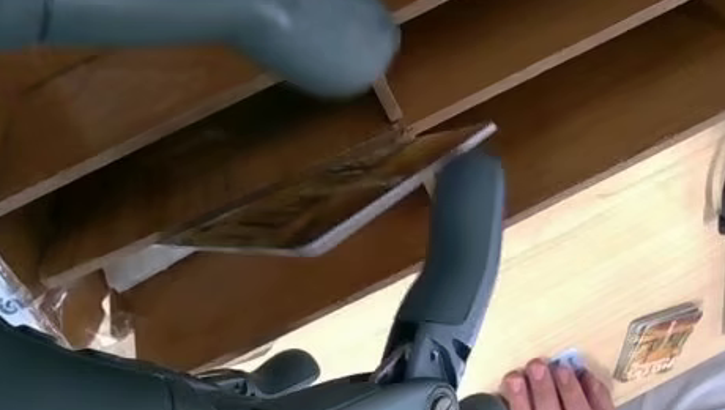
**Question:** please estimate depth for the point at (692, 68)
A. 31.1 inches
B. 7.5 inches
C. 12.0 inches
D. 19.3 inches
**Answer:** B

**Question:** please estimate depth for the point at (43, 158)
A. 7.0 inches
B. 4.0 inches
**Answer:** A

**Question:** please estimate depth for the point at (473, 100)
A. 3.7 inches
B. 6.9 inches
**Answer:** B

